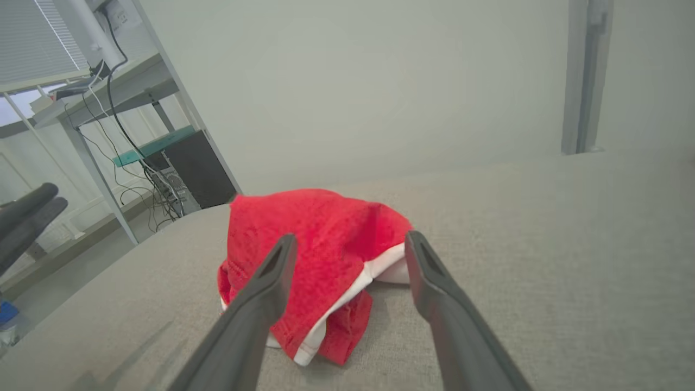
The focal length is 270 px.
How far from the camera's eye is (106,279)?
0.439 m

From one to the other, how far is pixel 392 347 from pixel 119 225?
268.4 cm

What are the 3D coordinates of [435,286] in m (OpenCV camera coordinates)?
(0.026, 0.021, 0.079)

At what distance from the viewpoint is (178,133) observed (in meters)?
1.497

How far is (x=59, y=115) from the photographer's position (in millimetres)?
1095

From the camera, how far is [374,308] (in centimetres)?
21.9

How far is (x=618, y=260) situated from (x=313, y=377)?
23.8 cm

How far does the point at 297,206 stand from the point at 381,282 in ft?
0.328

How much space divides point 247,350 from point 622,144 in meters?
0.799

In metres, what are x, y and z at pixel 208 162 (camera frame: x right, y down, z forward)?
(-0.883, -0.345, 1.700)

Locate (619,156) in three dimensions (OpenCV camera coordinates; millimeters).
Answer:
(328, -73, 311)

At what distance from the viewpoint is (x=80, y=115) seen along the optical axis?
111.1cm

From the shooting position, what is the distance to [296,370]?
0.198 m

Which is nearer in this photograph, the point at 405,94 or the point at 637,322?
the point at 637,322

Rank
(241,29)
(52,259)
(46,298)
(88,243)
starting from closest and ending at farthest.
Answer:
(241,29) < (46,298) < (52,259) < (88,243)

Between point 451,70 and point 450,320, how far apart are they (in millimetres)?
639

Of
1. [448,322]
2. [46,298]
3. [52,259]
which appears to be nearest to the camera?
[448,322]

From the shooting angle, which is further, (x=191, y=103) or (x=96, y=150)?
(x=96, y=150)

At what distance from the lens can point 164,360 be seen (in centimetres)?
24.7

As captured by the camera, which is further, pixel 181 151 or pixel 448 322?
pixel 181 151

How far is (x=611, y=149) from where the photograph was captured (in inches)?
22.09

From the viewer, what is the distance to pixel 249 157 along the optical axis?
0.867 meters

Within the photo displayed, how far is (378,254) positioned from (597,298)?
0.488ft
